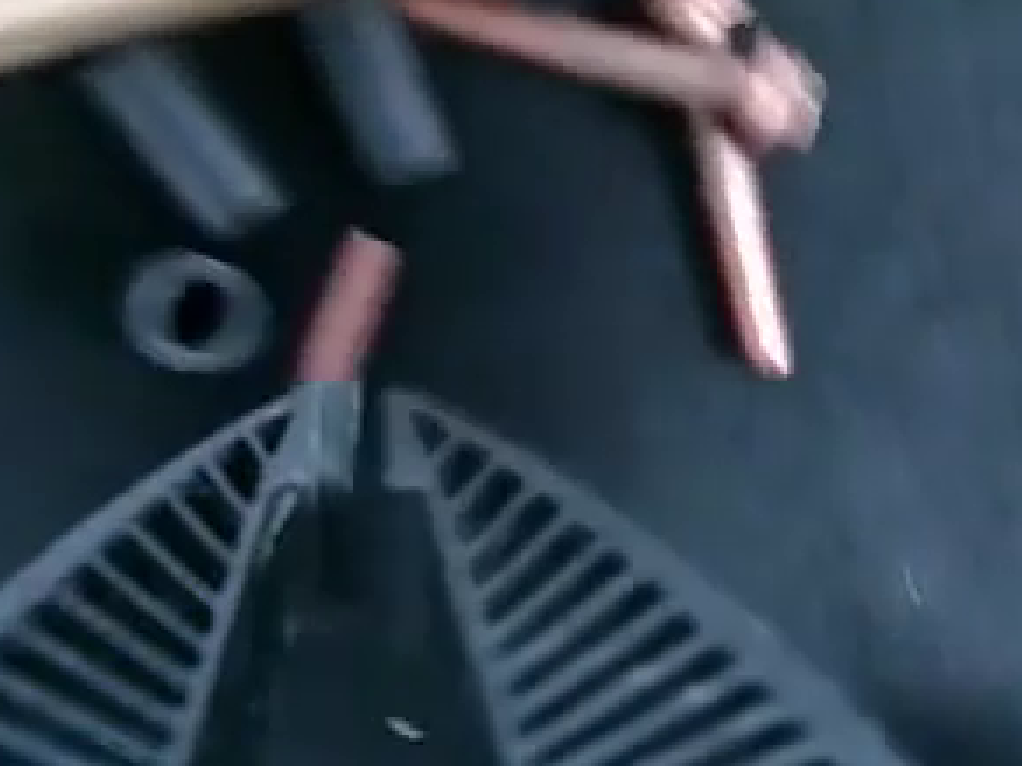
<question>The loose black sleeves — how wide is it in reality? In centimetres, please.</question>
<answer>1.6 cm</answer>
<question>Actual length of the loose black sleeves, please. In centimetres, please.</question>
<answer>3.7 cm</answer>
<question>If you measured straight from the loose copper bolts seen at [740, 225] to the loose black sleeves seen at [180, 134] with a ruler, what would you get? In centimetres, please.</question>
<answer>10.0 cm</answer>
